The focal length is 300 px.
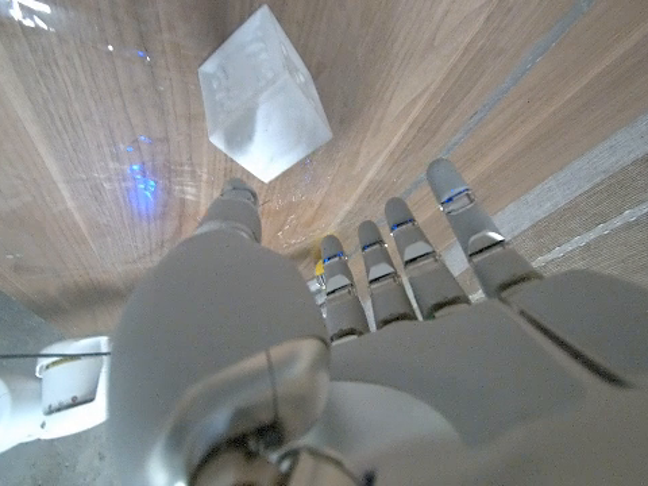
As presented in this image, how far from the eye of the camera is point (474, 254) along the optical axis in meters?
0.10

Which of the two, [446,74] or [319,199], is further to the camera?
[319,199]

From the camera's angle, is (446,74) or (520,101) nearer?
(446,74)

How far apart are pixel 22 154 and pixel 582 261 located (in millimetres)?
614

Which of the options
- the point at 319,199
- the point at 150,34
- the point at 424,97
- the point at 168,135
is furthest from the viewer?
the point at 319,199

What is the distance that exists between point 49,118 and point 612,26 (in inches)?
16.02

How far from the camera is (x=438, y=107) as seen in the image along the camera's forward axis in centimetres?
27.1

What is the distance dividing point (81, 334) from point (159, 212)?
1.095 ft

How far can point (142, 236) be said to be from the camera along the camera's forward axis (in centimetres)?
29.1

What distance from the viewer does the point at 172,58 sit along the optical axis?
0.17 m

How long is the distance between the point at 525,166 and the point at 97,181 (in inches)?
18.98

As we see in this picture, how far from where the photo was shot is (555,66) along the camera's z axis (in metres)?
0.28

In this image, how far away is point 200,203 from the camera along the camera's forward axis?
0.907 ft

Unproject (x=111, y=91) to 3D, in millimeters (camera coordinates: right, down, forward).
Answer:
(-123, -80, 169)

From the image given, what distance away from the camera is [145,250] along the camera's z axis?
0.31 metres

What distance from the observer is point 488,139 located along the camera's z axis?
0.34 metres

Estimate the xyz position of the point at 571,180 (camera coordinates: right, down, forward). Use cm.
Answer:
(34.5, -8.0, 44.6)

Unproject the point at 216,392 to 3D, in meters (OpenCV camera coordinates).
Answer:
(-0.015, 0.019, 0.040)

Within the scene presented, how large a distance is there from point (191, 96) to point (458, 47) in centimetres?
18.8

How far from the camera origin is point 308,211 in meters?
0.35

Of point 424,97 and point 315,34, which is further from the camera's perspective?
point 424,97

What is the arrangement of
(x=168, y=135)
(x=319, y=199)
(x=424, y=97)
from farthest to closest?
(x=319, y=199)
(x=424, y=97)
(x=168, y=135)

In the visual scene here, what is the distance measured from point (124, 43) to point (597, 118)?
0.46 m
